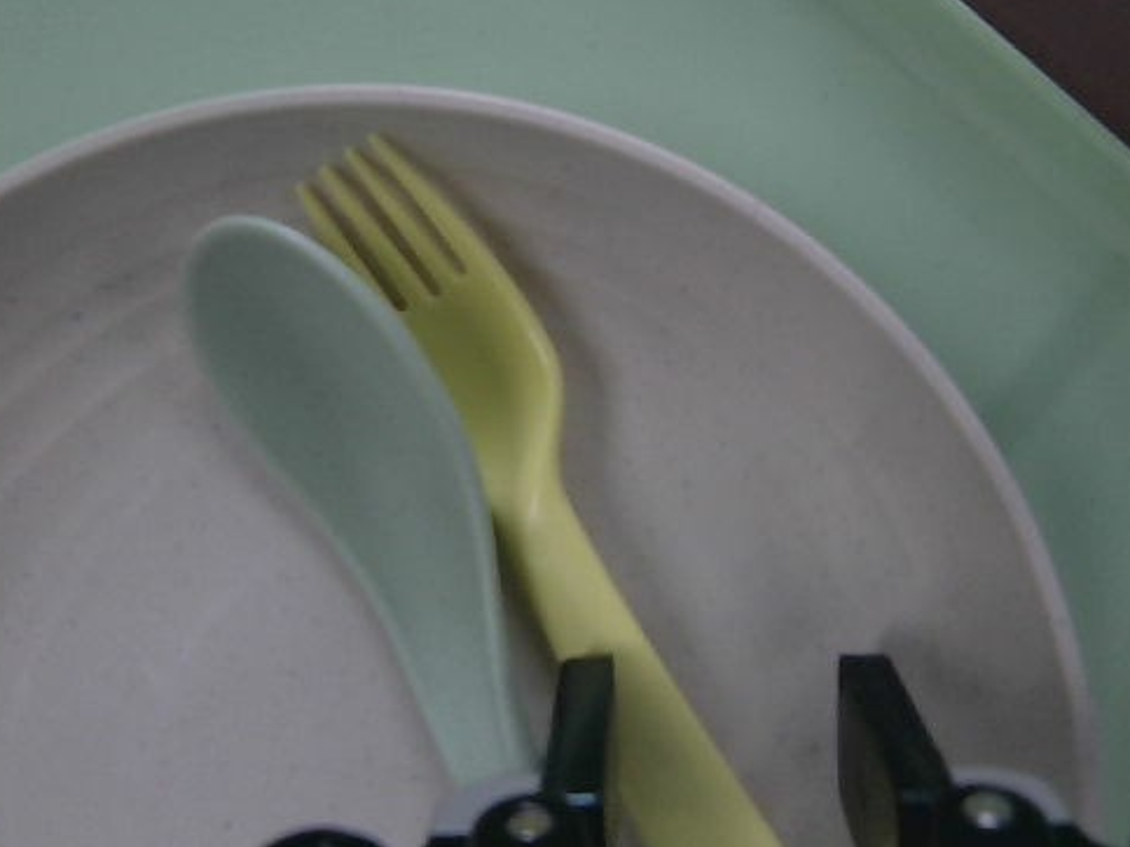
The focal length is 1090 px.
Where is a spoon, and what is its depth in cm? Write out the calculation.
Position in the image: (309, 359)
Edges: (226, 218), (511, 686)
Size in the image = √((511 - 226)² + (686 - 218)²) = 548 px
Physical size ≈ 8.5 cm
Depth = focal length × physical size / size in the image = 1090 × 8.5 / 548 = 16.9 cm
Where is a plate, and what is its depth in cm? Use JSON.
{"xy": [150, 682], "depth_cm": 17.3}
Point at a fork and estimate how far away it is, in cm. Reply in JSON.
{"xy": [377, 214], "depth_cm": 17.3}
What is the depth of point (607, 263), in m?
0.175
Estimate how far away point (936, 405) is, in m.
0.165
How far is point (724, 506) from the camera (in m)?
0.177
